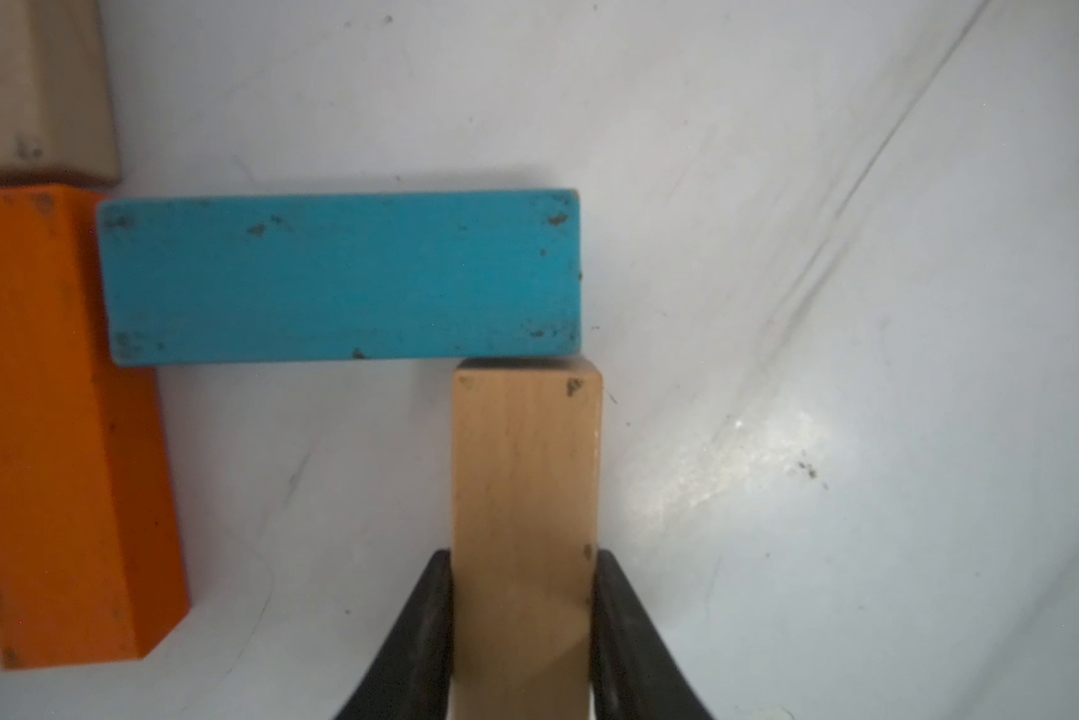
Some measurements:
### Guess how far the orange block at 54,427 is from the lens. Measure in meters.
Its depth is about 0.081 m.

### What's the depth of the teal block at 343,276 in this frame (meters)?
About 0.078 m from the camera.

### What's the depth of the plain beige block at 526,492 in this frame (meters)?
The plain beige block at 526,492 sits about 0.077 m away.

